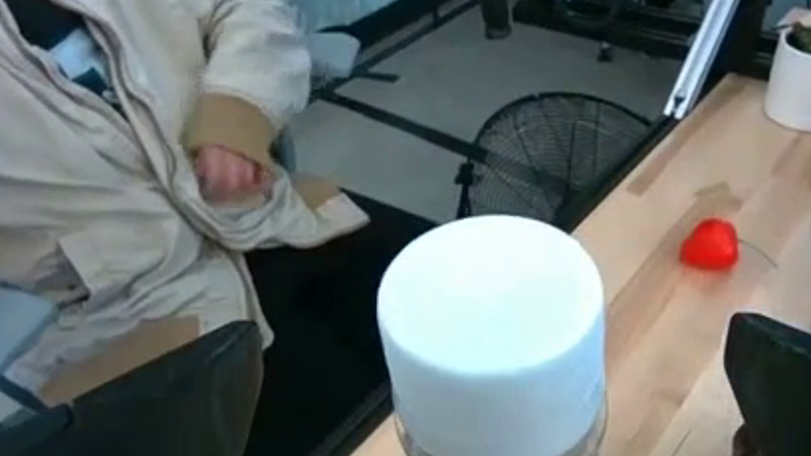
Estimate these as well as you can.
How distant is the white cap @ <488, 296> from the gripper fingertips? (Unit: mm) 29 millimeters
